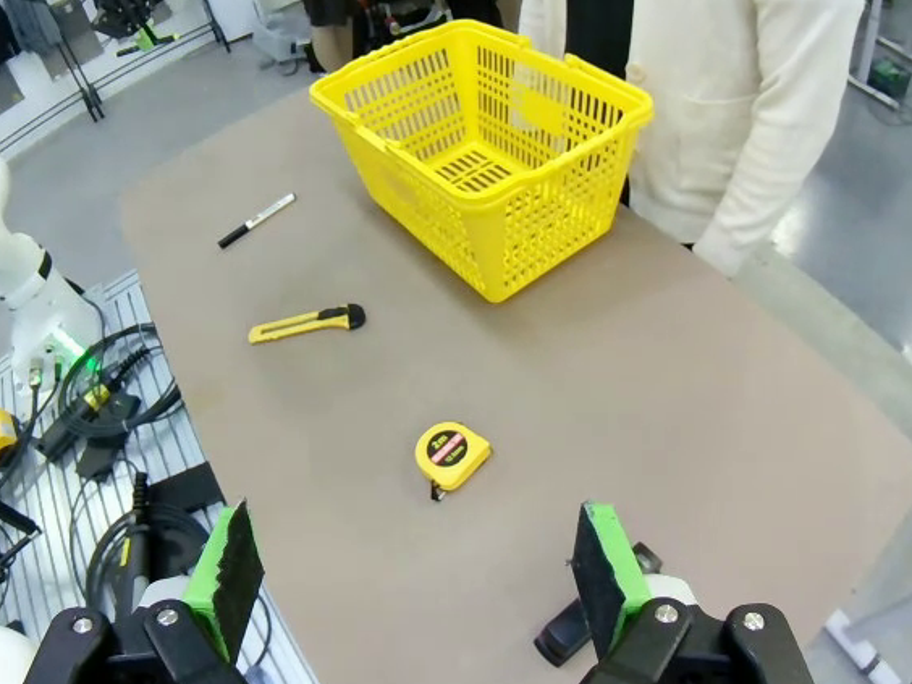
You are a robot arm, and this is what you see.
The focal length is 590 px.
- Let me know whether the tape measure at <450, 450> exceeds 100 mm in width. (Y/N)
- N.
